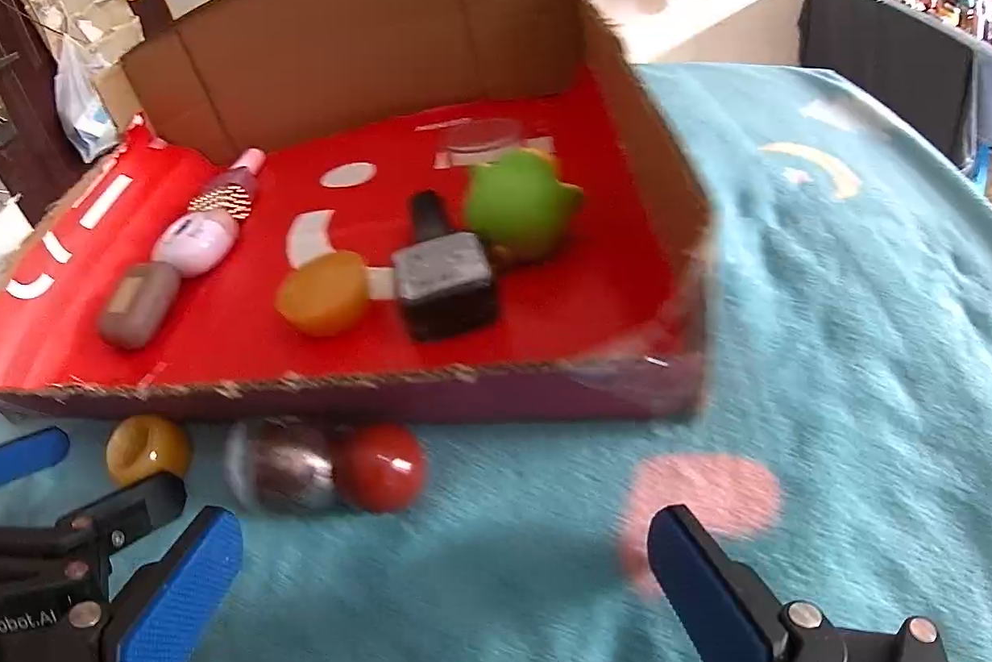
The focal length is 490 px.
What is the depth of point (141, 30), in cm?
88.7
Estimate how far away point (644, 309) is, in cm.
14.5
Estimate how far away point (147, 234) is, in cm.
30.2
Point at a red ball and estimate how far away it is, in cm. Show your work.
Pixel: (381, 465)
Endpoints: (335, 468), (427, 468)
Span in pixels = 427 − 335 = 92 px
Physical span ≈ 2.5 cm
Distance from the camera = focal length × physical span ÷ span in pixels = 490 × 2.5 ÷ 92 = 13.3 cm
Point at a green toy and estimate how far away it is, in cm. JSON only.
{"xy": [520, 207], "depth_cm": 17.2}
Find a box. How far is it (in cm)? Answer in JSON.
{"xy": [350, 54], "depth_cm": 28.7}
